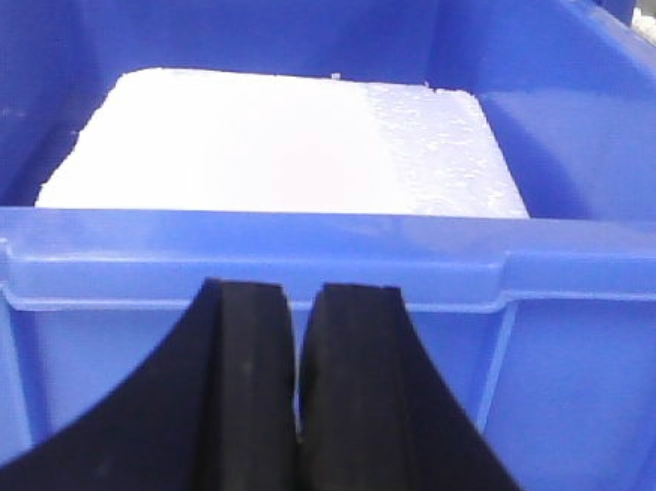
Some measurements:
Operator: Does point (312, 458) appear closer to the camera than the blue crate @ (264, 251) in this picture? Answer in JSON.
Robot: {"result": true}
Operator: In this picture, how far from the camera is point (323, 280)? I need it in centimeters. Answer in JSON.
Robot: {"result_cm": 18}
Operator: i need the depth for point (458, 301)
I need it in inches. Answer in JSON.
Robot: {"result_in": 8}
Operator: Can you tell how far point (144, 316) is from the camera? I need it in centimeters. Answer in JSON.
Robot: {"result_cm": 20}
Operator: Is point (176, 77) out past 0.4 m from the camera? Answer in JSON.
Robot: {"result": true}
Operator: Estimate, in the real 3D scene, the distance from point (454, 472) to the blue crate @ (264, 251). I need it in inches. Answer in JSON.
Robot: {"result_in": 4}
